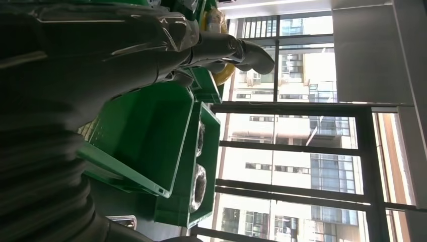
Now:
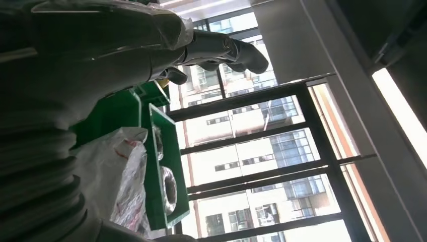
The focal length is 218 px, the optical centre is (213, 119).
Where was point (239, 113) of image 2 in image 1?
[286, 117]
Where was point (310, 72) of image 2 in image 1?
[380, 97]
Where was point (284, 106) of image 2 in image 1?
[337, 122]
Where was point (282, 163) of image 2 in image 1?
[317, 181]
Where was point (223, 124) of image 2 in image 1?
[266, 124]
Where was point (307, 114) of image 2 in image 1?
[362, 142]
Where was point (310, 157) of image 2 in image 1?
[351, 184]
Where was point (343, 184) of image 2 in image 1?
[383, 228]
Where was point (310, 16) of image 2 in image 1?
[401, 32]
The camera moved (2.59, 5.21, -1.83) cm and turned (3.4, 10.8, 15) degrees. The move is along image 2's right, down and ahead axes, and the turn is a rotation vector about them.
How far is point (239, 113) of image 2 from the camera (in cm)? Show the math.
Match in image 1: (286, 117)
Lens distortion: small
Without the rotation = (286, 117) rotated by (-3.4, -10.8, -15) degrees = (242, 117)
Disparity in y = 117 - 113 = 4 px, too small to triangulate
Estimated depth: about 187.9 cm
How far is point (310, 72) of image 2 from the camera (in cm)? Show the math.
Match in image 1: (380, 97)
Lens distortion: small
Without the rotation = (380, 97) rotated by (-3.4, -10.8, -15) degrees = (314, 79)
Disparity in y = 79 - 72 = 7 px, too small to triangulate
Estimated depth: about 163.1 cm
